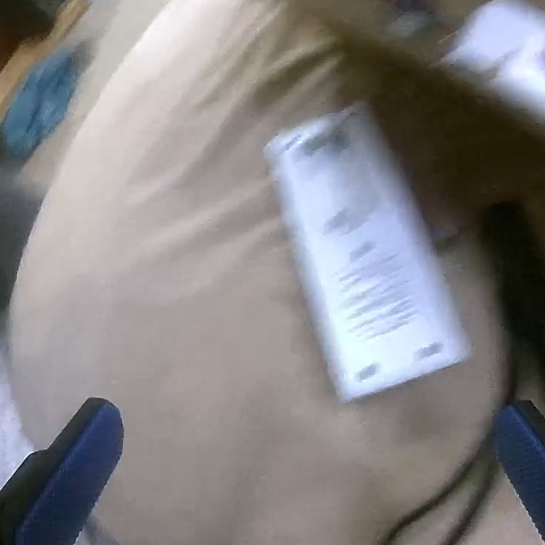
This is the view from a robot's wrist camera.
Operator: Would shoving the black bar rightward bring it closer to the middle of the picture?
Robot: no
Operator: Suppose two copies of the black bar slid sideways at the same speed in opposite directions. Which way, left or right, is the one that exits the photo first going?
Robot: right
